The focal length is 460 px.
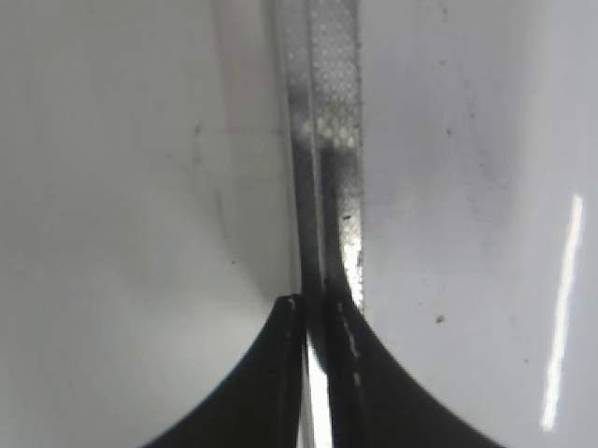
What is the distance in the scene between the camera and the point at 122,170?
0.368 ft

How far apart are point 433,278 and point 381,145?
0.039m

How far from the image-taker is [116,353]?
0.133 meters

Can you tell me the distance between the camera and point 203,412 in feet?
0.234

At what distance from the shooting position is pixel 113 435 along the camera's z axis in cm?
14.3

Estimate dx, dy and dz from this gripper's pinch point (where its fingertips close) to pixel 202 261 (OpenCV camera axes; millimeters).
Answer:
(-29, -21, 4)

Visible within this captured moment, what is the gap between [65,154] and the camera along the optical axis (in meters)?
0.112

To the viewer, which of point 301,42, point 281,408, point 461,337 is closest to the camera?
point 281,408

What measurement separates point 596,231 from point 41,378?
0.525 ft

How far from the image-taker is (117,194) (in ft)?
0.379

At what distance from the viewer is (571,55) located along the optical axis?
11.2 cm

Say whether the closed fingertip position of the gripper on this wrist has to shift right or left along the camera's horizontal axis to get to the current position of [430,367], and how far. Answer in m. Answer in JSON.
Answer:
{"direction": "right", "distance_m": 0.035}

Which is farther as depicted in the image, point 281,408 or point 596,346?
point 596,346

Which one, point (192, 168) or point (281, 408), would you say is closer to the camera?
point (281, 408)

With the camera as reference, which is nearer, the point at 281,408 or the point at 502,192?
the point at 281,408

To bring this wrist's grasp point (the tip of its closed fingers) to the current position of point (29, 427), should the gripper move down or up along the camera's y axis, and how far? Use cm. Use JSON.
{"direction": "down", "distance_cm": 3.0}

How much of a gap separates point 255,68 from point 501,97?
0.057 meters

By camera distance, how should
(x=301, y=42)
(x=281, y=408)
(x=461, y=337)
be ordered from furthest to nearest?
(x=461, y=337) > (x=301, y=42) > (x=281, y=408)

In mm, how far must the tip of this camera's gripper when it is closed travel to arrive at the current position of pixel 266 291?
18

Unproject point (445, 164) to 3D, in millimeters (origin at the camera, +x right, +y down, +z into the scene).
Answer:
(35, -11, 111)

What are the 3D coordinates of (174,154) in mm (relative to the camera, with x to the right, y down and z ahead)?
(-30, -13, 110)

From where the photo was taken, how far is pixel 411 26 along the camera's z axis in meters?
0.099

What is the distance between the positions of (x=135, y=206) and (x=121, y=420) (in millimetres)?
71

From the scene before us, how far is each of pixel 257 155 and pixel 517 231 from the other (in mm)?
70

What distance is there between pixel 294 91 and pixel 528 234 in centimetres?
7.2

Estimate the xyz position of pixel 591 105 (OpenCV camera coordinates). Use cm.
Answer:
(7.4, -2.6, 11.7)

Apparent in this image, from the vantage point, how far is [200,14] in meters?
0.100
